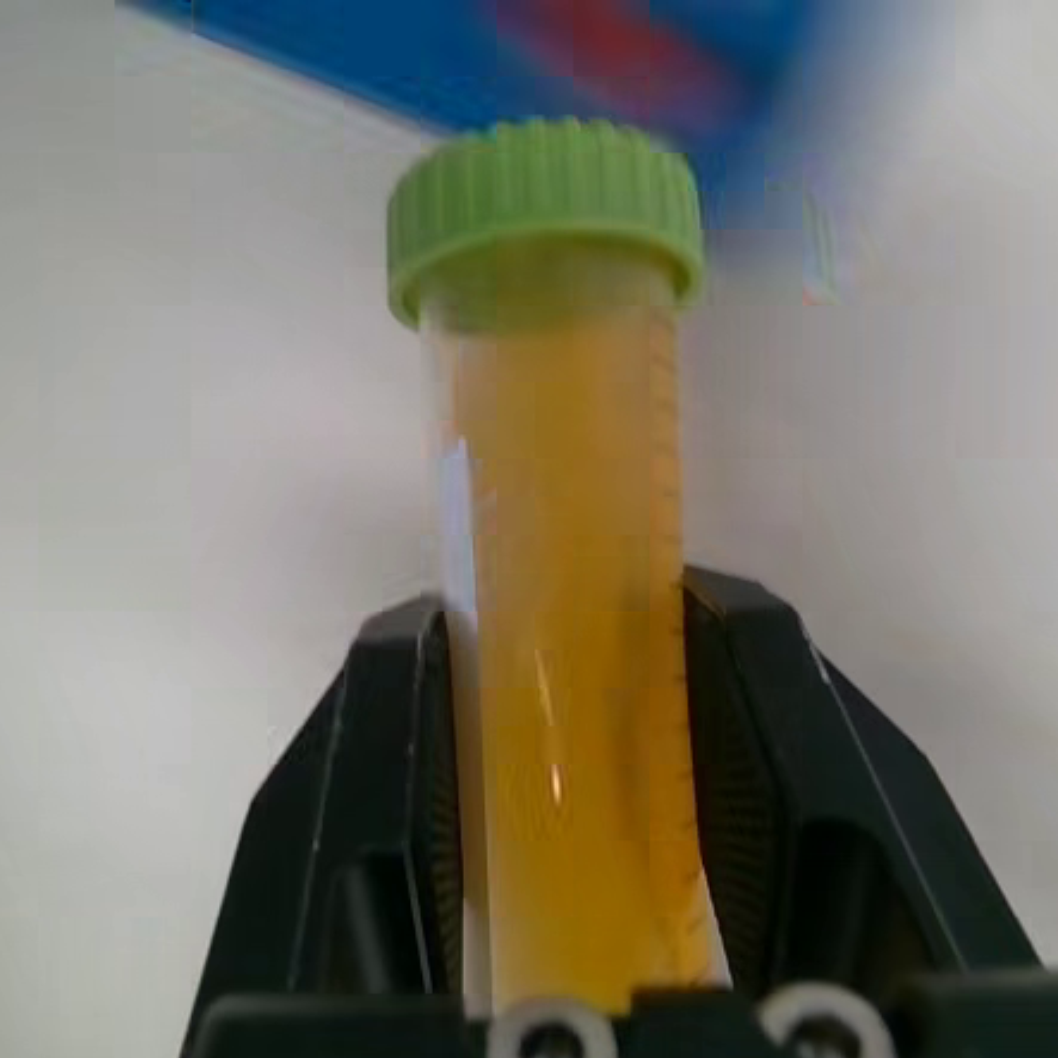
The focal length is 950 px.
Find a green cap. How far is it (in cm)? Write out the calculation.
Location: (540, 177)
Edge pixels: (388, 229), (695, 202)
Apparent size = √((695 − 388)² + (229 − 202)²) = 308 px
True size ≈ 2.9 cm
Distance from the camera = focal length × true size ÷ apparent size = 950 × 2.9 ÷ 308 = 8.9 cm
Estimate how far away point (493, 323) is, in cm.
8.6
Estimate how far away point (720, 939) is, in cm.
9.0
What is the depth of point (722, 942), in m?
0.081
